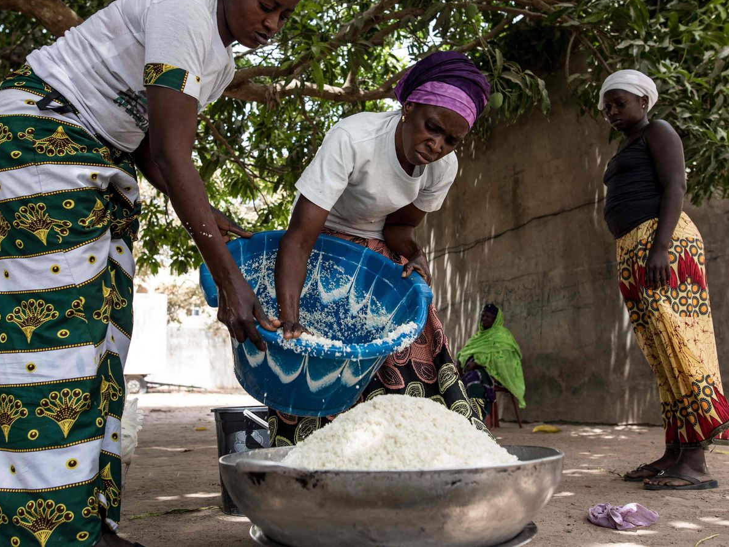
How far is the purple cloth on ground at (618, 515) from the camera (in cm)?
264.1
